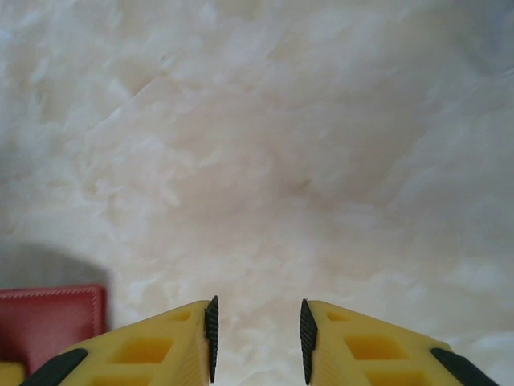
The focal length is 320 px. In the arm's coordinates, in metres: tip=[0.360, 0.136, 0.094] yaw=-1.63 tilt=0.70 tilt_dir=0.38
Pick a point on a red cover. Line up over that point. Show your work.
Red cover: at (43, 321)
Spot straight below the gripper: (310, 286)
Gap right in the image ≈ -0.175 m
Gap up in the image ≈ -0.026 m
Image right, in the arm's axes = (cos(yaw), sin(yaw)) = (cos(-1.63), sin(-1.63)) = (-0.059, -0.998)
Image up, in the arm's axes = (-sin(yaw), cos(yaw)) = (0.998, -0.059)
Move = gap right · image right + gap up · image up = -0.175 · (-0.059, -0.998) + (-0.026) · (0.998, -0.059) = (-0.016, 0.176) m
Target = tip + move = (0.360, 0.136) + (-0.016, 0.176) = (0.344, 0.312) m
Length of the move = √((-0.016)² + 0.176²) = 0.177 m
Lined up already (within 0.02 m)? 0.177 ≥ 0.02, so no
